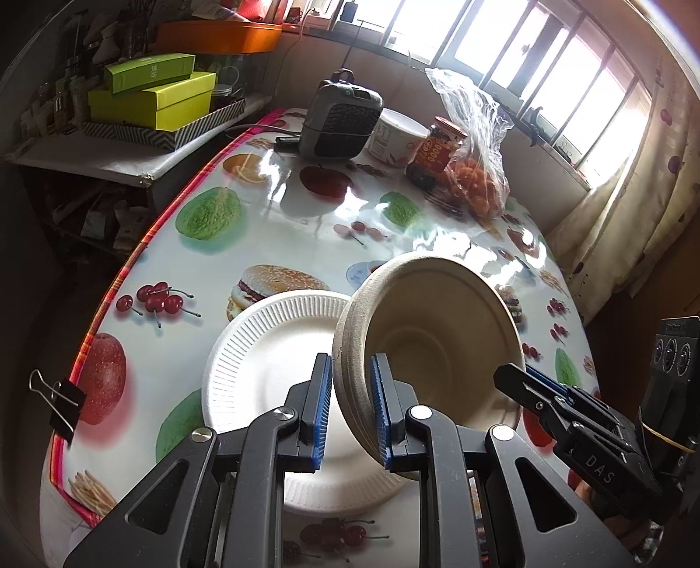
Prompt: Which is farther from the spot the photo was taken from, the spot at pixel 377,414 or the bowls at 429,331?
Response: the bowls at 429,331

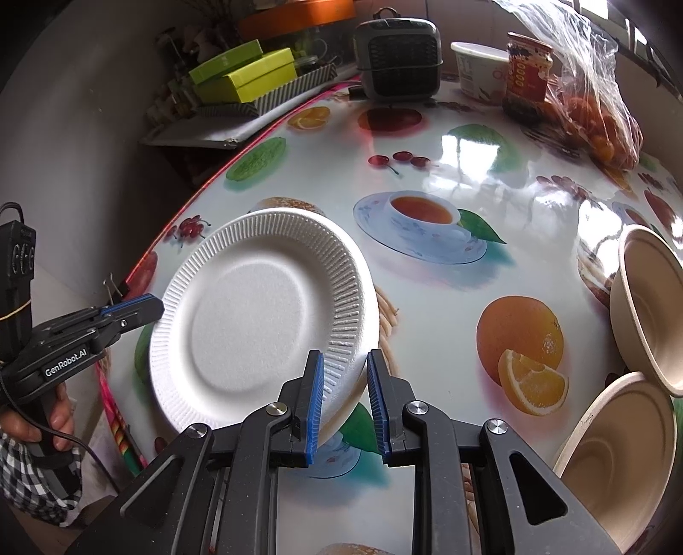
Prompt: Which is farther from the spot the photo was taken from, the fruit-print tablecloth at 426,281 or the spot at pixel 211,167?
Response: the spot at pixel 211,167

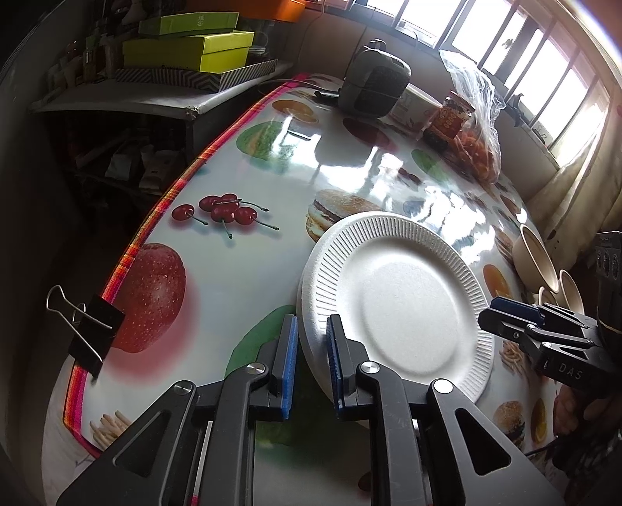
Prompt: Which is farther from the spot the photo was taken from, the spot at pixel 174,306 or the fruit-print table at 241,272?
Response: the fruit-print table at 241,272

